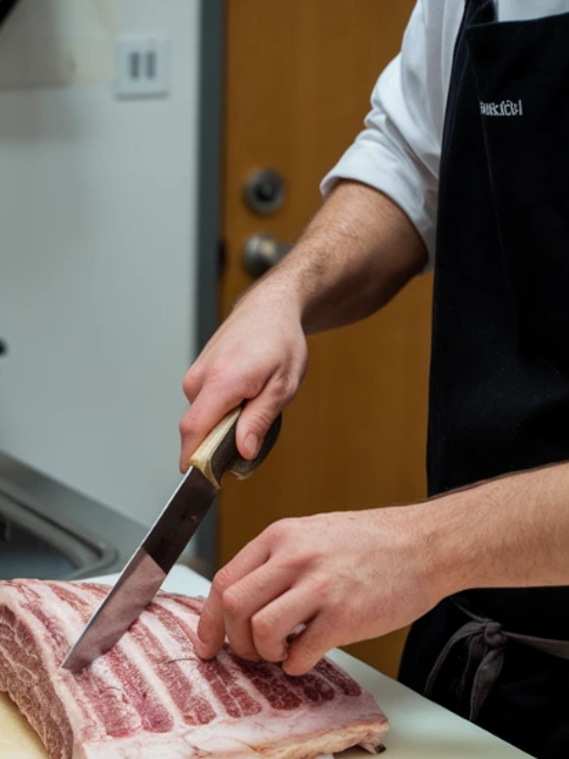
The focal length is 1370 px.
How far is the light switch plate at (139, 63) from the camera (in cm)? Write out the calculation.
Opposite edges: (142, 35), (142, 98)
Actual size ≈ 13.9 cm
Apparent size = 98 - 35 = 63 px
Depth = focal length × actual size / apparent size = 1370 × 13.9 / 63 = 302.3 cm
